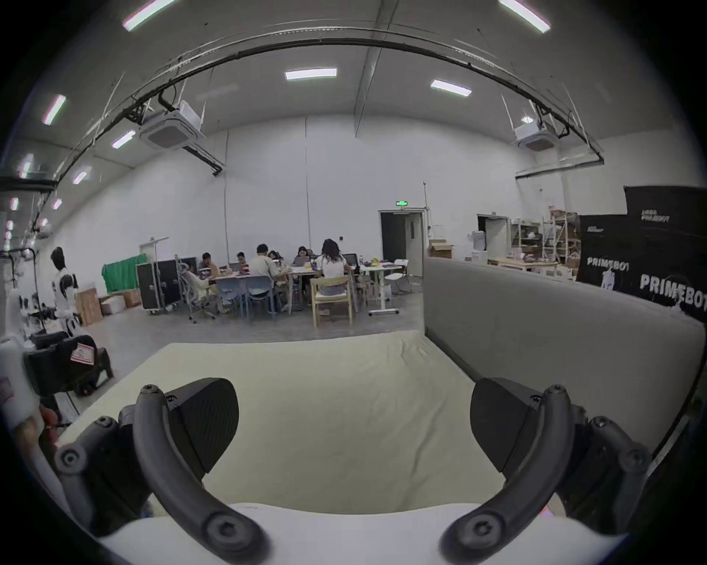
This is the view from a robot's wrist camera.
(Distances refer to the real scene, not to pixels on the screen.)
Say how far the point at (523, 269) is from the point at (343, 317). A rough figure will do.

3.4 meters

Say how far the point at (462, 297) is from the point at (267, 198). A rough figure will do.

6.0 meters

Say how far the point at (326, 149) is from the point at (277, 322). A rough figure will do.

5.1 meters

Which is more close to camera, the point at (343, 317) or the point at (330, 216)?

the point at (343, 317)

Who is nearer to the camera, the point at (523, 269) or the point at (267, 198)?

the point at (523, 269)

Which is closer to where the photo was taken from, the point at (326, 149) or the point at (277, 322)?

the point at (277, 322)

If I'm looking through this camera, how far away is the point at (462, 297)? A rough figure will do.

0.9 meters

